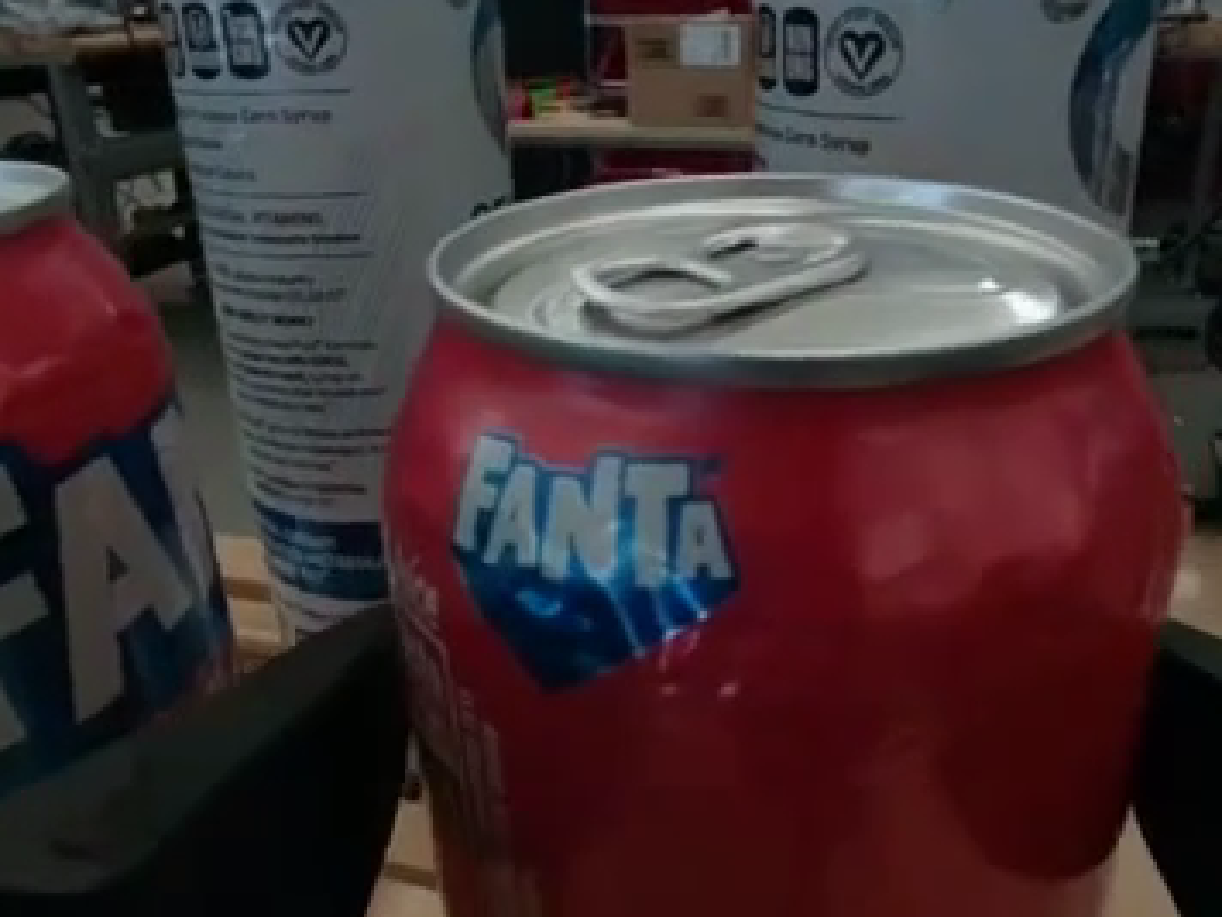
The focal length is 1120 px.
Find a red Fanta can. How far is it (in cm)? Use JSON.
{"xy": [780, 606], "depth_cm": 7.0}
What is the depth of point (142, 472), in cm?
12.0
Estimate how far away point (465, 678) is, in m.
0.080
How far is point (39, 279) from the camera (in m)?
0.110
